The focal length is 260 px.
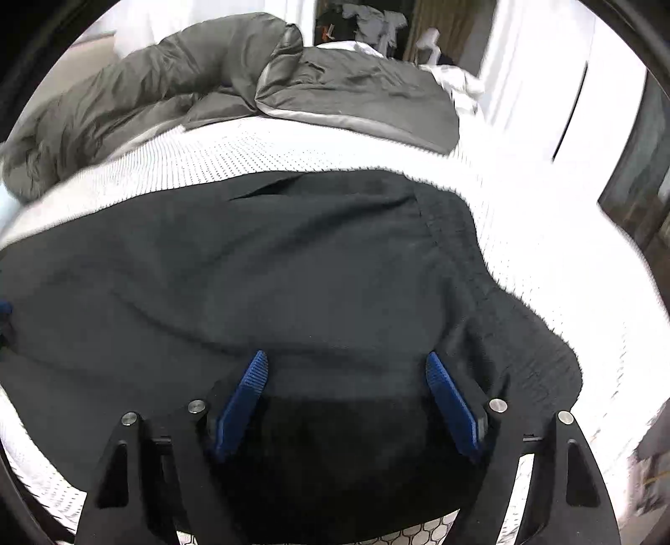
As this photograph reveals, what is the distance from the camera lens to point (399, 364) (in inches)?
4.80

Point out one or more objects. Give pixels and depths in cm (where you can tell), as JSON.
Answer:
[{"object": "waistband", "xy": [469, 260]}, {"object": "pants", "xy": [302, 268], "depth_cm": 15.4}]

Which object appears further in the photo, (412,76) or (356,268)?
(412,76)

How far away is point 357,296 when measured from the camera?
14.6 centimetres

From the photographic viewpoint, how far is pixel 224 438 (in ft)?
0.198

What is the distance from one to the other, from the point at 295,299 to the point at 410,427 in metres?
0.089

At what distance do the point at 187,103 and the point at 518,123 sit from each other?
79.95 inches

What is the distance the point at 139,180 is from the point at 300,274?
0.363 metres

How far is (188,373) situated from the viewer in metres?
0.115

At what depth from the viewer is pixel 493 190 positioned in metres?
0.316

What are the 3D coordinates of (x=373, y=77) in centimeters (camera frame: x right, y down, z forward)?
(9.1, -62.1, 57.5)

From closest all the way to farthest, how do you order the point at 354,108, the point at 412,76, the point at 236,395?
the point at 236,395, the point at 354,108, the point at 412,76

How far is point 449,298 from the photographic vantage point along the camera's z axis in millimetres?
144

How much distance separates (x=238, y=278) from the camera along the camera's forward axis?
0.149 meters

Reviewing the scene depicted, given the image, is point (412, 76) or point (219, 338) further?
point (412, 76)

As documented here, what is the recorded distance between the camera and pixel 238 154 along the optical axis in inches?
12.91

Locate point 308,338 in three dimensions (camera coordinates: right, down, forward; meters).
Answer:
(-0.017, 0.026, 0.129)

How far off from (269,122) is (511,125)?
1.825 metres
